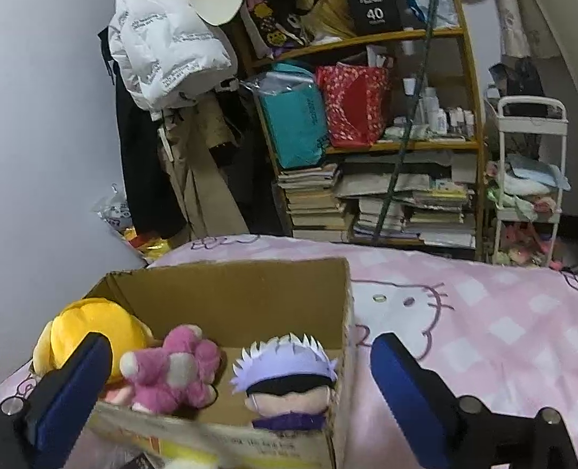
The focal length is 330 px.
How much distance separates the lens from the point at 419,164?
98.9 centimetres

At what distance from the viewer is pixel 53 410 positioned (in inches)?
2.23

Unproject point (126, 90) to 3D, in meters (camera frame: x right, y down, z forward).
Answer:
(-0.520, -0.485, 0.922)

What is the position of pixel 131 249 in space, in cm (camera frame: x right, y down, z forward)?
(-64.8, 6.0, 124.9)

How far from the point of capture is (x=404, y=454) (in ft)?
0.658

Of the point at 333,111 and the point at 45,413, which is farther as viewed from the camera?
the point at 333,111

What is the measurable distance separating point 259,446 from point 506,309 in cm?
30.3

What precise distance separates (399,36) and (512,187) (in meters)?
0.486

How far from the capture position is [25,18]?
729 millimetres

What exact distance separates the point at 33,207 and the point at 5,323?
43.6 cm

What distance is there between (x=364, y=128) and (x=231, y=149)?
487 mm

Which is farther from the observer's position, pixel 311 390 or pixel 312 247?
pixel 312 247

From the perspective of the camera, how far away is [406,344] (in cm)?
29.5

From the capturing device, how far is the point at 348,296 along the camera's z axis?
0.679 feet

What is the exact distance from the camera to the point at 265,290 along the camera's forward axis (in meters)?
0.273

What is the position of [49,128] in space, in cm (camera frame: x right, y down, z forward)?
(-84.0, -39.6, 90.7)

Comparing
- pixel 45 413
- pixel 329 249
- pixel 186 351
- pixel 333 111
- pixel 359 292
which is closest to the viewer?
pixel 45 413

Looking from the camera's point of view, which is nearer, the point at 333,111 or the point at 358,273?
the point at 358,273

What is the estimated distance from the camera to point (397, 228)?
3.455 feet

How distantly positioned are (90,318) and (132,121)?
35.95 inches

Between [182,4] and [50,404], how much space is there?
96.0cm

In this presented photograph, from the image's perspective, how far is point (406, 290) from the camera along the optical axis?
1.212 feet

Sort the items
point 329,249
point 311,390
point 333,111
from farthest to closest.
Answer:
point 333,111
point 329,249
point 311,390
